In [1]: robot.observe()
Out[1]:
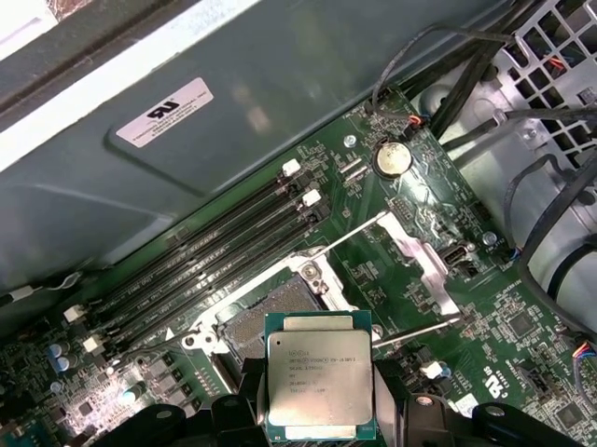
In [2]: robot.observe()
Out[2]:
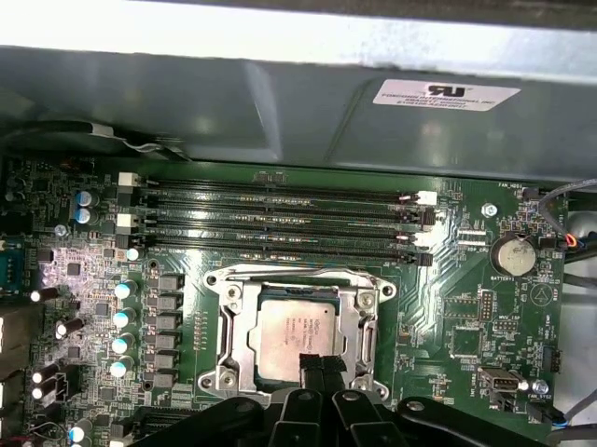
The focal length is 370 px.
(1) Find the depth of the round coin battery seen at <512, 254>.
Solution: ~19.2 centimeters
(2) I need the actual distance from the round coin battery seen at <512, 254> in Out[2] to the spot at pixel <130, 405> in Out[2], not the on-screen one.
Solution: ~22.0 centimeters
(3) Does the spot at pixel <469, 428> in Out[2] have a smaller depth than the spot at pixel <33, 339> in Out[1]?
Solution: yes
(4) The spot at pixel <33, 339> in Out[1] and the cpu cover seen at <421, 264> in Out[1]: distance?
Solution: ~23.8 centimeters
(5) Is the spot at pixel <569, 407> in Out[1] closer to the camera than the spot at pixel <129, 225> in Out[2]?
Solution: no
